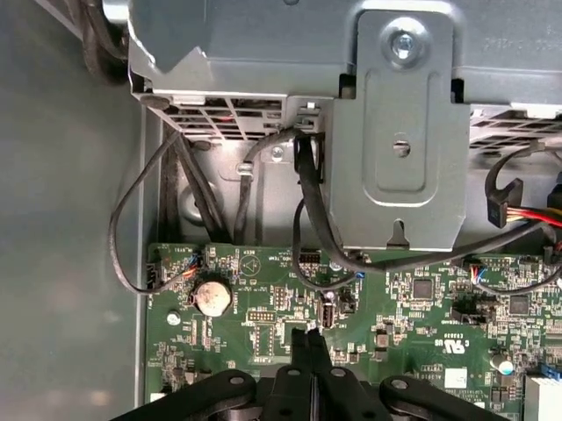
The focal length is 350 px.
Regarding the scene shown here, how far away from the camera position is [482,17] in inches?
4.78

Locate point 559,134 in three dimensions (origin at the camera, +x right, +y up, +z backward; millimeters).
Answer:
(137, 40, -167)

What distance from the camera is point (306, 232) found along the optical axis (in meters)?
0.22

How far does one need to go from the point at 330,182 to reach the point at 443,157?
4.1 centimetres

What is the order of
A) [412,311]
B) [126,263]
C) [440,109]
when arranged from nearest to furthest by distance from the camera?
1. [440,109]
2. [126,263]
3. [412,311]

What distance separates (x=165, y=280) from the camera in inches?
8.16

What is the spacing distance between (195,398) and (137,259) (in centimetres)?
11.7

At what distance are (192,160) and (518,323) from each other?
0.22 m

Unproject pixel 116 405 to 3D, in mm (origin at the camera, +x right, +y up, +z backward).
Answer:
(-84, -98, -179)

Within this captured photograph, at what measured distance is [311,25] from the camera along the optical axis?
0.403 ft

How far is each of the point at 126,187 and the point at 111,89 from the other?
0.156 ft

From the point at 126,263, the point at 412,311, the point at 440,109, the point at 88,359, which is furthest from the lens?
the point at 412,311

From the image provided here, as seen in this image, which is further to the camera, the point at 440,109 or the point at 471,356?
the point at 471,356

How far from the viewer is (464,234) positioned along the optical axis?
0.22 meters

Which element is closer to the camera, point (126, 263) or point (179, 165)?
point (126, 263)

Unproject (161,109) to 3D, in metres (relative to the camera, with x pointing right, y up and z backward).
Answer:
(-0.048, 0.044, -0.140)

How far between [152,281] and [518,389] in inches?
9.02

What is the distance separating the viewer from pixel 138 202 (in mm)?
192

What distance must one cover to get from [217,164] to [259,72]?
0.345ft

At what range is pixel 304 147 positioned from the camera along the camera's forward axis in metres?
0.14

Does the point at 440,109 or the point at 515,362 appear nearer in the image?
the point at 440,109

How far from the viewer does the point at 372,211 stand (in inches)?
4.87

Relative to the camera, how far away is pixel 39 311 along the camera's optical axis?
119 millimetres
